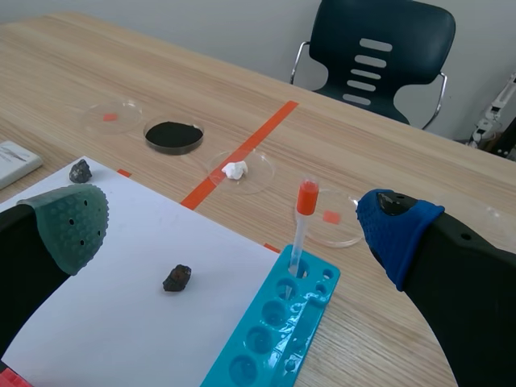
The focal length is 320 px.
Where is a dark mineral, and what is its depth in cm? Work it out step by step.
Position in the image: (178, 278)
Opposite edges: (169, 291), (187, 266)
Apparent size = sqrt((187 - 169)^2 + (291 - 266)^2) = 31 px
Actual size ≈ 2.9 cm
Distance = focal length * actual size / apparent size = 320 * 2.9 / 31 = 29.9 cm
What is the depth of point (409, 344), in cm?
29.4
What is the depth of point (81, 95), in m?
0.523
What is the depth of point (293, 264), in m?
0.252
